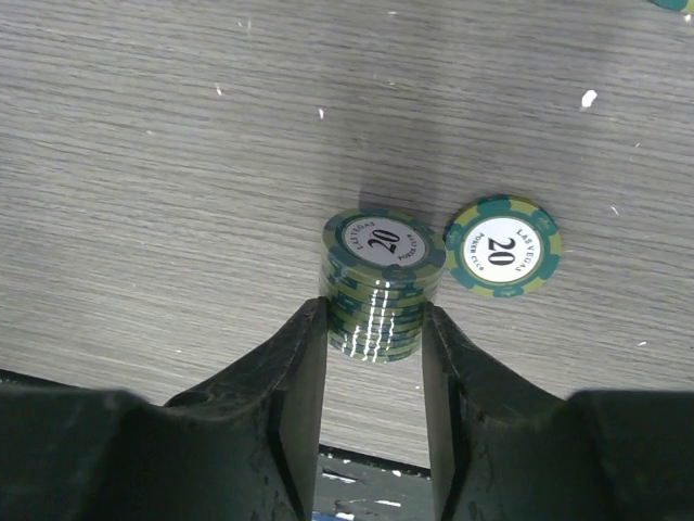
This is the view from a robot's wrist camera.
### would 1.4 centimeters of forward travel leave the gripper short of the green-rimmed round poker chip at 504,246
Yep.

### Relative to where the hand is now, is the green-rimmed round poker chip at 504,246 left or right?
Right!

